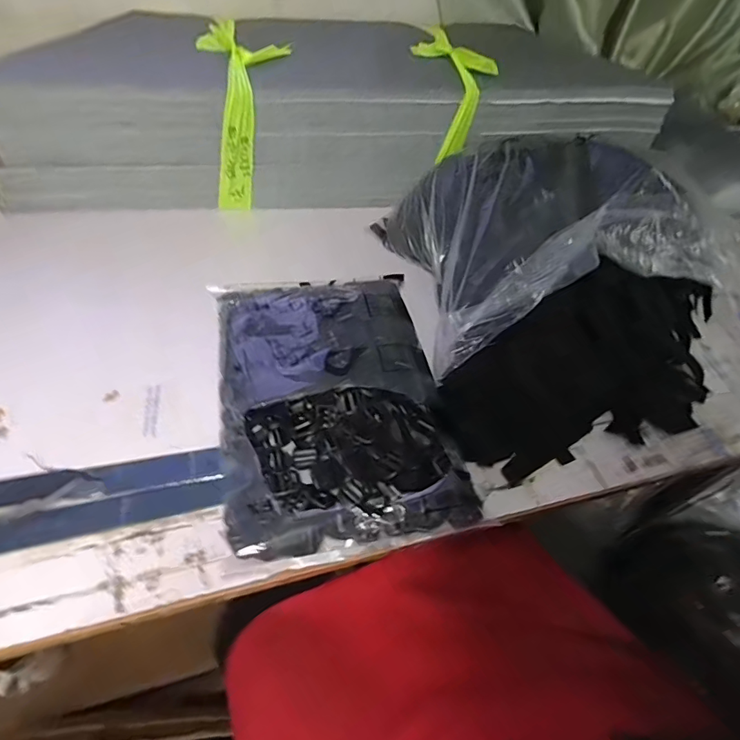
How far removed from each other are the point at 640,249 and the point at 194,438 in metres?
0.642

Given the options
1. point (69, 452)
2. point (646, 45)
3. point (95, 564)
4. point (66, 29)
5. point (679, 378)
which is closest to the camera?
point (95, 564)

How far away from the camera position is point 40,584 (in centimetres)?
46.6

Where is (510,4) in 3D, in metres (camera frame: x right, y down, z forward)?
(0.249, -0.648, 0.849)

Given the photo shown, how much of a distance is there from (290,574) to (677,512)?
778 millimetres

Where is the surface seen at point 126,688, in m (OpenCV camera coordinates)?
(-0.497, 0.650, 0.977)

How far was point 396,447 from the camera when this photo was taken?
570 mm

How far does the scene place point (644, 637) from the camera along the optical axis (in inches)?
31.70

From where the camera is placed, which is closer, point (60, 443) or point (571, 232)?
point (60, 443)

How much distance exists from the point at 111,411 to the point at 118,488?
10.5cm

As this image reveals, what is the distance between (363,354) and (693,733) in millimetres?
476

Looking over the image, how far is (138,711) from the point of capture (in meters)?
0.798

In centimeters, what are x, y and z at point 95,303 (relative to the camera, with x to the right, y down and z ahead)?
(-42.1, -10.2, 73.4)

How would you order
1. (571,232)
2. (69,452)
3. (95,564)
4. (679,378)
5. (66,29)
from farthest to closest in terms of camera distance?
1. (66,29)
2. (679,378)
3. (571,232)
4. (69,452)
5. (95,564)

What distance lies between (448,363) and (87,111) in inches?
24.60

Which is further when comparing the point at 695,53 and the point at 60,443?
the point at 695,53

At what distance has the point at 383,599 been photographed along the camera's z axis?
619 mm

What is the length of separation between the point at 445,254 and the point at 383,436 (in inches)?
11.64

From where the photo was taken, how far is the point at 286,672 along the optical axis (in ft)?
1.714

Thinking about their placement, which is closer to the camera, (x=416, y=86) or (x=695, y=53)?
(x=416, y=86)

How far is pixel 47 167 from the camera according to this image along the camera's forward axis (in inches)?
28.23

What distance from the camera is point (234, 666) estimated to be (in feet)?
1.749

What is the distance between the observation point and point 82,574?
47.4 centimetres
